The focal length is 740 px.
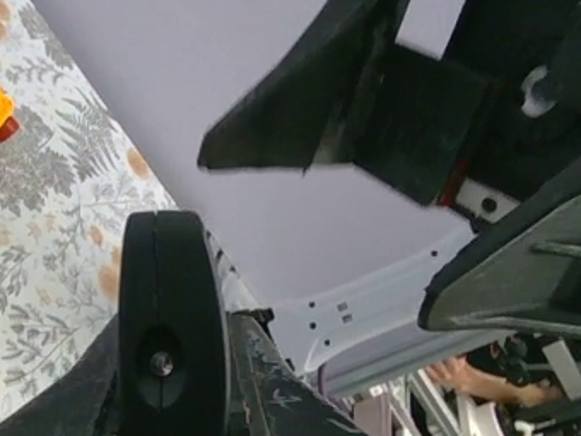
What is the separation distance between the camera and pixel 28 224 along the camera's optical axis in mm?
651

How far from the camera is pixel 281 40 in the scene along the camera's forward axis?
0.871 metres

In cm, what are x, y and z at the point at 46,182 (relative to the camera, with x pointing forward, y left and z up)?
(70.7, 24.2, 3.6)

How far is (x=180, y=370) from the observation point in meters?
0.089

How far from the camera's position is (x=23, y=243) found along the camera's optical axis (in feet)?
2.074

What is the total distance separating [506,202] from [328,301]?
1.258 ft

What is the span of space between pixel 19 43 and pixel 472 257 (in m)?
0.719

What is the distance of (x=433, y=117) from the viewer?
267mm

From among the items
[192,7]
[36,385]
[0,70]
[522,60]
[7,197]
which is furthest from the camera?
[192,7]

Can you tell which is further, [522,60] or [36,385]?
[36,385]

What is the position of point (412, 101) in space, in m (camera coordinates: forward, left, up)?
(0.271, -0.042, 0.041)

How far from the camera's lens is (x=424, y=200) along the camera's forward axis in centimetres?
27.0

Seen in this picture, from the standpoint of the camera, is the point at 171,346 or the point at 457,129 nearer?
the point at 171,346

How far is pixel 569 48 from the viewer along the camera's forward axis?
0.234 metres

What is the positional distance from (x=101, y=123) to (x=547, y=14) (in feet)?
2.240

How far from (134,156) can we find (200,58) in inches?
5.65

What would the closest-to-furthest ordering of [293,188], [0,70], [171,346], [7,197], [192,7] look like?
[171,346]
[7,197]
[0,70]
[192,7]
[293,188]

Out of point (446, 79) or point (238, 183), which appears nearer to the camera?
point (446, 79)

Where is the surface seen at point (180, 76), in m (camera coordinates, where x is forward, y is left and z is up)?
(0.899, 0.138, 0.174)

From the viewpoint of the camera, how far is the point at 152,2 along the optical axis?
2.838ft

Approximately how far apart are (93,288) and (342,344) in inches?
9.82

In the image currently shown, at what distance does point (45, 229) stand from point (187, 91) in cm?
30.6

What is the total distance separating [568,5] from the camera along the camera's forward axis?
0.818 ft
